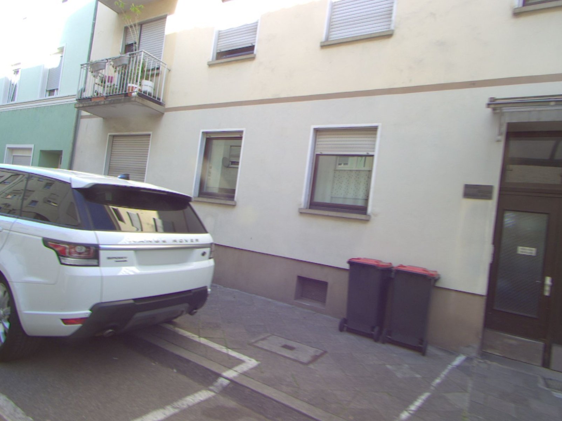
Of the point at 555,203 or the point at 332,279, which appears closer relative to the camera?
the point at 555,203

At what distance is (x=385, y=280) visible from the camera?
4.86 metres

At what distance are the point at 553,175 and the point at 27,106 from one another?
1611cm

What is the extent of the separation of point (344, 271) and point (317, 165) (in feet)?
6.29

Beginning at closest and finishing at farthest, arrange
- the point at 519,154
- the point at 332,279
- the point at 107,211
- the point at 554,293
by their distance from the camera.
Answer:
1. the point at 107,211
2. the point at 554,293
3. the point at 332,279
4. the point at 519,154

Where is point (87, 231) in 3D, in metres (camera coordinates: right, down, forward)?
(-1.59, 0.17, 2.88)

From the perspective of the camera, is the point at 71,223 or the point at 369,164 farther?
the point at 369,164

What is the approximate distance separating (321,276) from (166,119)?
5355 mm

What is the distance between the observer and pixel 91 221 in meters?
2.93

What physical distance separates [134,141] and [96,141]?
1.53m

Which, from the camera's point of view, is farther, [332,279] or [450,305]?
[332,279]

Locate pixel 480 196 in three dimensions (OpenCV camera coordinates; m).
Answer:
(2.74, -0.18, 4.72)

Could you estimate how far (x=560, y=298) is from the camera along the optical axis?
4.51 metres

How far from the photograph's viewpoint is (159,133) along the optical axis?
27.9ft

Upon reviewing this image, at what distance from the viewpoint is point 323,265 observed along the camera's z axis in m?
5.89

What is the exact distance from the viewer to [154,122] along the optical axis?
8.68m

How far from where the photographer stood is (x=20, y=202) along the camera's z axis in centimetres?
322

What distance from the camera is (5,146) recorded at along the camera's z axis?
13078 millimetres

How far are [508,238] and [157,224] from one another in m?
4.68

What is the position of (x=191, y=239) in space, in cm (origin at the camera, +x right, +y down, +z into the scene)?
(-94, 30, 366)

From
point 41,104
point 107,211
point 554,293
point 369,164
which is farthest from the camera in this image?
point 41,104

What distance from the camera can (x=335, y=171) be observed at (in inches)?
259

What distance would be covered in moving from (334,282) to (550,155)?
195 inches
